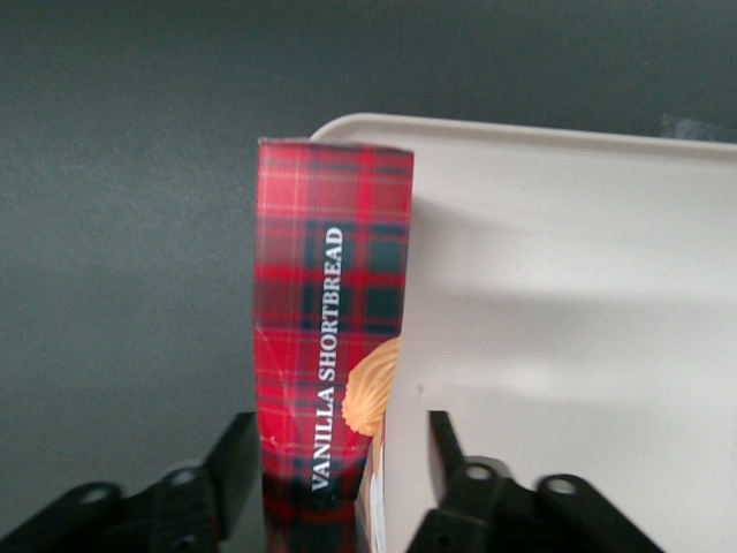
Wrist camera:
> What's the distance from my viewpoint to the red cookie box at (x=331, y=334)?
11.7 centimetres
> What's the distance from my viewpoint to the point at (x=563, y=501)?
9.8 centimetres
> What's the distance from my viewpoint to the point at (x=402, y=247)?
11.6 centimetres
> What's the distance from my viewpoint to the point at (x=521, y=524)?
10.1 centimetres
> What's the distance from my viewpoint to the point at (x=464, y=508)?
9.4 centimetres
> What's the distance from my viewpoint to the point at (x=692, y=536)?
23.6 centimetres
